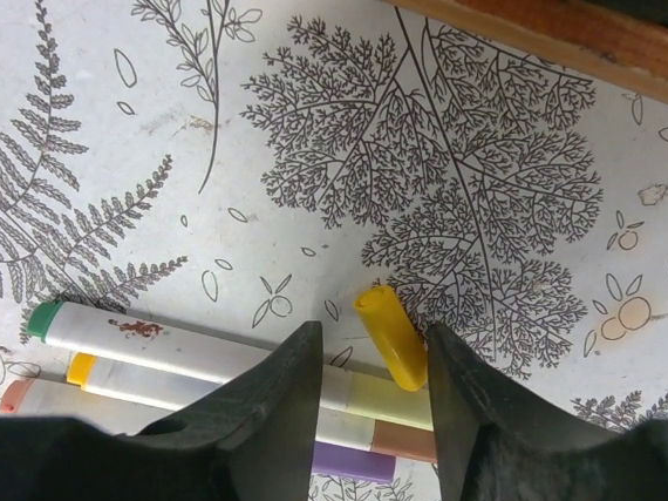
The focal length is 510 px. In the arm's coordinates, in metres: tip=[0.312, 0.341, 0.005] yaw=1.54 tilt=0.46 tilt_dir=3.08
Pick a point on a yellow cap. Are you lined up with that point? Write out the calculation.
Yellow cap: pixel (388, 324)
Spot straight below the gripper: (374, 328)
Error right in the image ≈ 0.004 m
Error up in the image ≈ 0.003 m
Image right, in the arm's axes = (cos(yaw), sin(yaw)) = (cos(1.54), sin(1.54)) = (0.031, 1.000)
Image up, in the arm's axes = (-sin(yaw), cos(yaw)) = (-1.000, 0.031)
Move = error right × image right + error up × image up = 0.004 × (0.031, 1.000) + 0.003 × (-1.000, 0.031) = (-0.003, 0.004) m
New position = tip + move = (0.312, 0.341) + (-0.003, 0.004) = (0.309, 0.345) m
Distance to move = √((-0.003)² + 0.004²) = 0.005 m
Lined up (within 0.02 m)? 0.005 < 0.02, so yes
